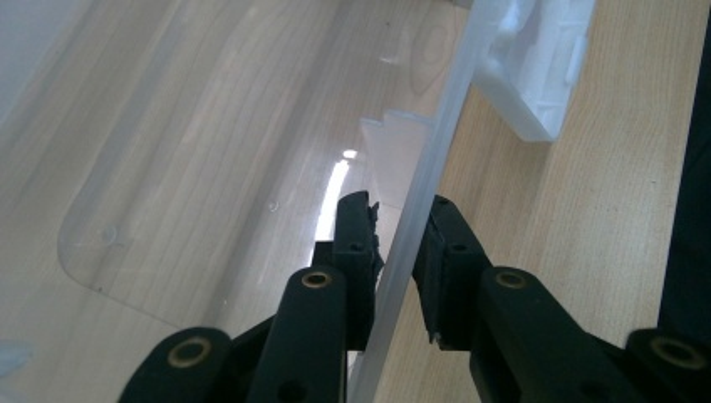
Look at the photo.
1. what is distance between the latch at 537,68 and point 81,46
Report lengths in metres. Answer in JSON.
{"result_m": 0.257}
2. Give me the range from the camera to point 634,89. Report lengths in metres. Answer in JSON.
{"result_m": 0.178}
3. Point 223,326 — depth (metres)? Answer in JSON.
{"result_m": 0.175}
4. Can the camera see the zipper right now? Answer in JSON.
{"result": false}
